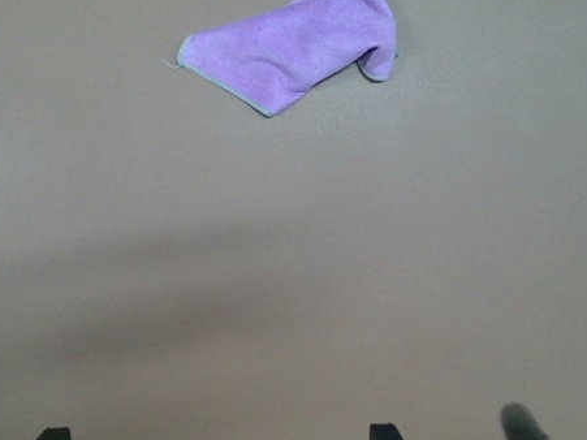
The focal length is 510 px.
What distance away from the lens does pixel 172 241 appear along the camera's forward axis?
1.967 feet

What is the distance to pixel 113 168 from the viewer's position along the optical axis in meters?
0.58

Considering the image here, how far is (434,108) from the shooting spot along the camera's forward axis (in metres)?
0.59

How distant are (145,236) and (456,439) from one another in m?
0.47

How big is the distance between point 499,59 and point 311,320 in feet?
1.21

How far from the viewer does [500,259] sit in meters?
0.62

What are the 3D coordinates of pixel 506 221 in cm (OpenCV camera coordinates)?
(25.1, 0.3, 61.5)

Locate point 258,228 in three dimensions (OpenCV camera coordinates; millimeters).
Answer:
(-43, 11, 602)

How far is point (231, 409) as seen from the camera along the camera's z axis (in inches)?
24.87

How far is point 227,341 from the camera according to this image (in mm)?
619

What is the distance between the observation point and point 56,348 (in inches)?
24.06

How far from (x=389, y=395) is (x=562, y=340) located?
0.22 m

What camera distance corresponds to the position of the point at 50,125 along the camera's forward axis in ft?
1.89

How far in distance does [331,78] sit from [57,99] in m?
0.32

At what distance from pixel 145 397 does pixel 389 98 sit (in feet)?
1.56

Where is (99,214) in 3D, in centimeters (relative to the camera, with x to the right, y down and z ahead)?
(-23.4, -0.7, 59.1)

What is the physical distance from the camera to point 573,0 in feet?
1.92

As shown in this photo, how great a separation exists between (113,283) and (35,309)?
107 millimetres
